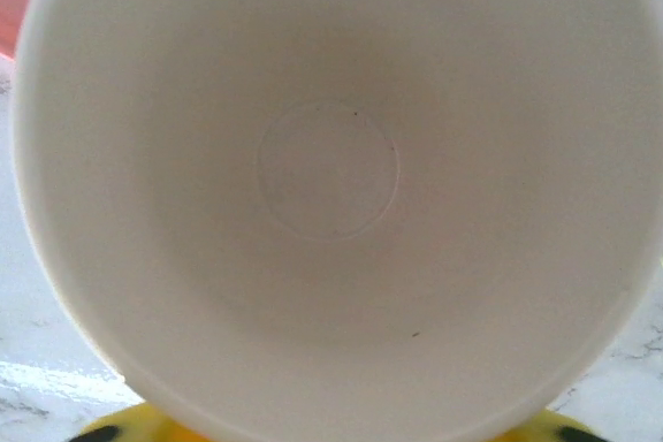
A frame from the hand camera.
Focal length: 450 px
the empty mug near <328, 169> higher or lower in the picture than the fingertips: higher
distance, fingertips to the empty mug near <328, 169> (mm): 71
